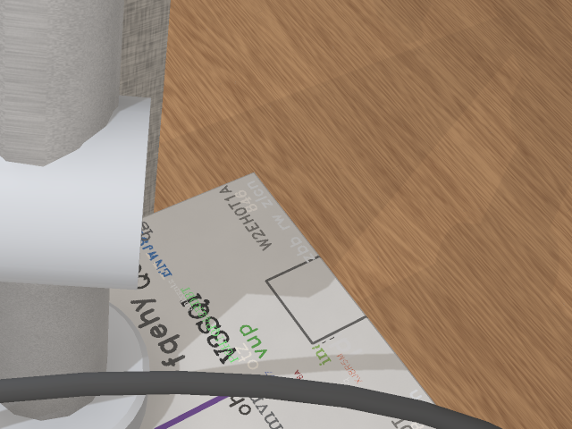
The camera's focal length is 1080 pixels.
**Question:** If you measured from the camera, would point (420, 4) or point (415, 236) be closer?
**Answer:** Point (415, 236).

**Question:** does point (501, 179) sit closer to the lens than point (325, 319) does
**Answer:** No.

**Question:** How far back from the lens is point (517, 197)?
**Answer:** About 1.98 metres.

